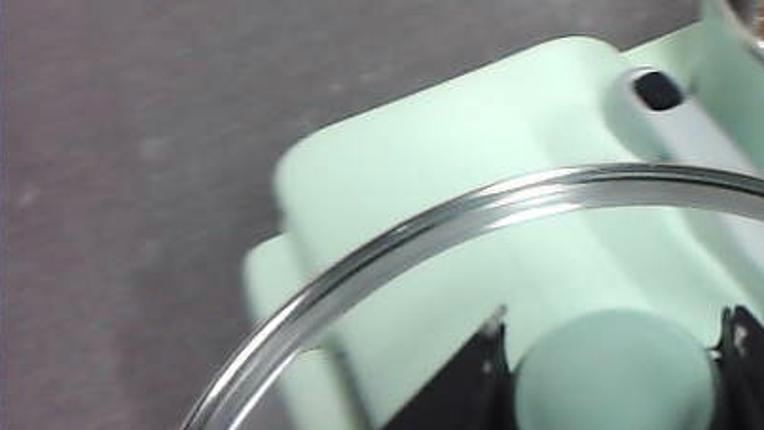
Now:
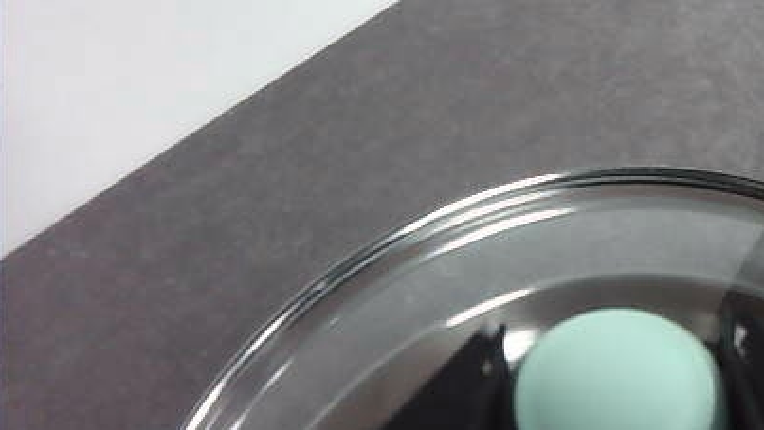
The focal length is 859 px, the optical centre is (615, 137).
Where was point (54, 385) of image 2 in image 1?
out of view
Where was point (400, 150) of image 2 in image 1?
out of view
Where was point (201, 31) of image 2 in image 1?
out of view
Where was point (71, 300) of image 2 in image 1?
out of view
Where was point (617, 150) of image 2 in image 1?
out of view
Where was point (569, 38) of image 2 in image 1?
out of view
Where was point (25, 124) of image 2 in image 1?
out of view
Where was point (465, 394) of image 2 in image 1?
on the gripper
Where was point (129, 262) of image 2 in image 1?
out of view
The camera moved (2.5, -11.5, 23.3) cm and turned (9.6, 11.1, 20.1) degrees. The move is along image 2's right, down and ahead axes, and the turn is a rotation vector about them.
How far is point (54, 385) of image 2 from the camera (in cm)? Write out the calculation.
Same point in image 1: out of view, so can't triangulate
Depth ≈ 38.2 cm
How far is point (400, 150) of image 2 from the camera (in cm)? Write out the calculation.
Same point in image 1: out of view, so can't triangulate
Depth ≈ 47.9 cm
